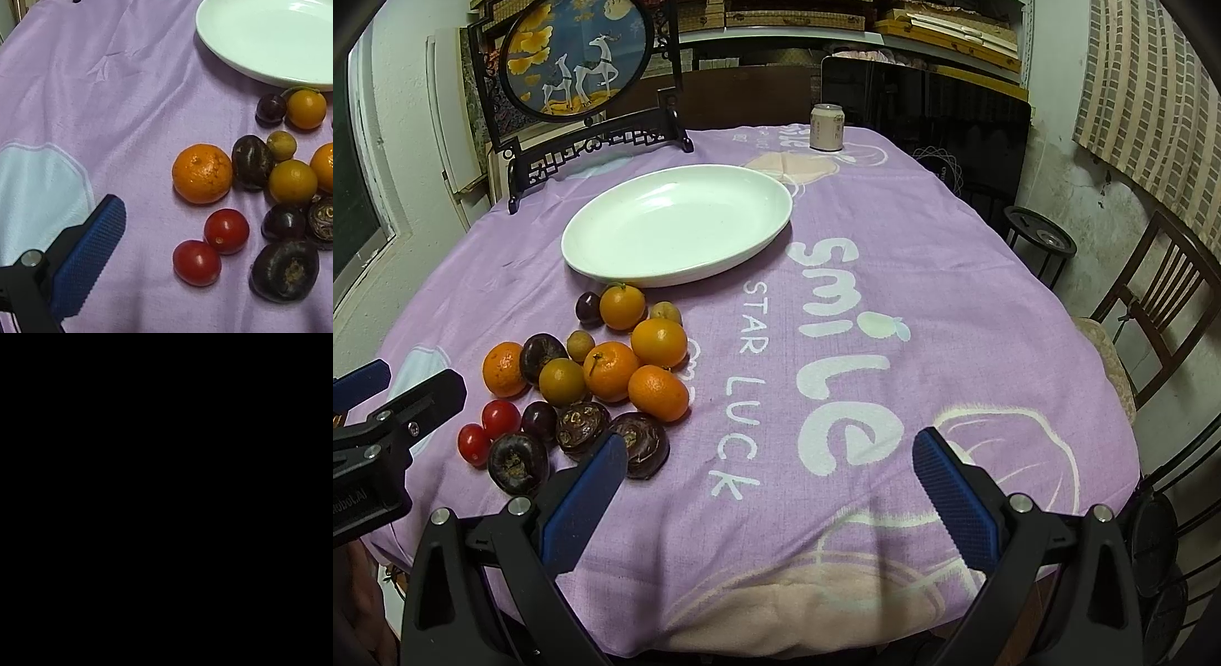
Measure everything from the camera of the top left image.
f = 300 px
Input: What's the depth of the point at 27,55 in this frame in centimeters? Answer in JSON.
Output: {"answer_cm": 39.7}
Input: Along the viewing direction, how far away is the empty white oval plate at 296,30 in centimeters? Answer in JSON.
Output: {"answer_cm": 32.9}
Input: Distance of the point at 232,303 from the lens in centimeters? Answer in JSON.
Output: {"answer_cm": 17.8}
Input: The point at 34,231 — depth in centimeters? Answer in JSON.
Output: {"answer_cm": 23.1}
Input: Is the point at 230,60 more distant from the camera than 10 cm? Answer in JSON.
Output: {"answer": true}
